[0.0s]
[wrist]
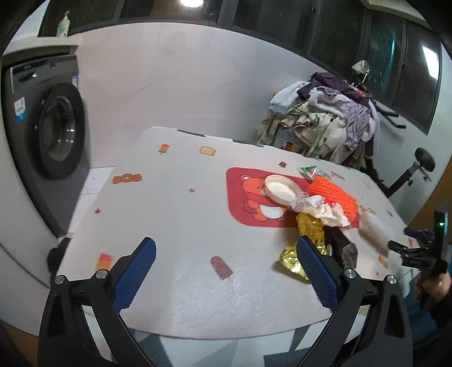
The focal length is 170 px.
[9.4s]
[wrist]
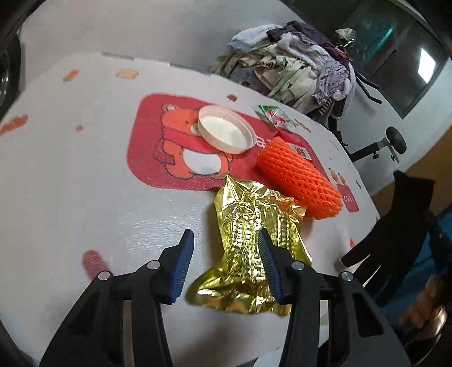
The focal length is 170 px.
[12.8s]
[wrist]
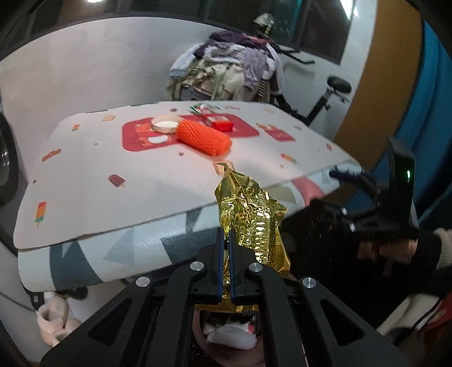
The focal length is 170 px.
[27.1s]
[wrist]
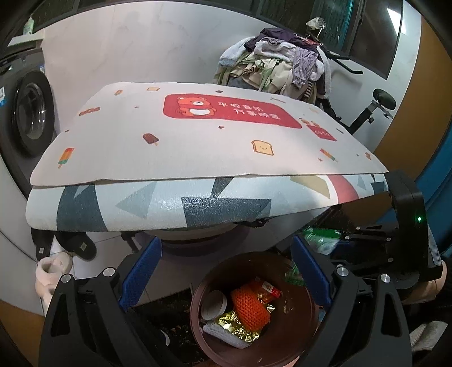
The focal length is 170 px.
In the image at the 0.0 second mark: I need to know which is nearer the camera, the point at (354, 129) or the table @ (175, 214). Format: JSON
{"estimate": "table @ (175, 214)"}

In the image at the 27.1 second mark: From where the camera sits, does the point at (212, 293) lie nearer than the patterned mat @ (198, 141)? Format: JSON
{"estimate": false}

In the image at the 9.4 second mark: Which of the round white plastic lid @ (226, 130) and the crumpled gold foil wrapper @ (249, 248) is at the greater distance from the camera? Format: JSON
{"estimate": "round white plastic lid"}

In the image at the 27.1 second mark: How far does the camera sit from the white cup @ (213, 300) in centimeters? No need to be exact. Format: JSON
{"estimate_cm": 38}

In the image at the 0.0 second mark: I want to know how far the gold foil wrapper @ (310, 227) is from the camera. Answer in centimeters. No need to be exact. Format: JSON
{"estimate_cm": 25}

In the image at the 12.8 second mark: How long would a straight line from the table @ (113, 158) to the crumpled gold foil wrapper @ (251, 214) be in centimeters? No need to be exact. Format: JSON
{"estimate_cm": 30}

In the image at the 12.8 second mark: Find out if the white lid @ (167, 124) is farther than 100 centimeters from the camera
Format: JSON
{"estimate": false}

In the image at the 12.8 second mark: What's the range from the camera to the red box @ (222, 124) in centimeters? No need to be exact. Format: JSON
{"estimate_cm": 44}

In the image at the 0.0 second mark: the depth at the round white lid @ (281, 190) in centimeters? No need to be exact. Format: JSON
{"estimate_cm": 38}

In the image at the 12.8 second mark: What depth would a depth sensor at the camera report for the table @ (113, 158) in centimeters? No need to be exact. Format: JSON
{"estimate_cm": 29}

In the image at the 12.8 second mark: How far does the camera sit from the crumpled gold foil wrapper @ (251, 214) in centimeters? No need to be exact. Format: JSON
{"estimate_cm": 14}

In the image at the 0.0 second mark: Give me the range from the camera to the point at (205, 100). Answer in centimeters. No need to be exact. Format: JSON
{"estimate_cm": 99}

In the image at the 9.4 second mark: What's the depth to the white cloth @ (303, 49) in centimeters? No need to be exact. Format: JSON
{"estimate_cm": 58}

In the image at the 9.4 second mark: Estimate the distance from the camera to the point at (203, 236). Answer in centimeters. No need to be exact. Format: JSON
{"estimate_cm": 15}

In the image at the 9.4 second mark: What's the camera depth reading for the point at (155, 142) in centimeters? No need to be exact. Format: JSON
{"estimate_cm": 18}

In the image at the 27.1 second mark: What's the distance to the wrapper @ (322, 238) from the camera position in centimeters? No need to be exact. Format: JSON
{"estimate_cm": 19}

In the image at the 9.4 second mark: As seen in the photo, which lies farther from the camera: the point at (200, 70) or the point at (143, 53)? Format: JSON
{"estimate": "point at (143, 53)"}

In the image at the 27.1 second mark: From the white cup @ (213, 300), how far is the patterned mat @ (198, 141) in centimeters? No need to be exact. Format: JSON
{"estimate_cm": 38}

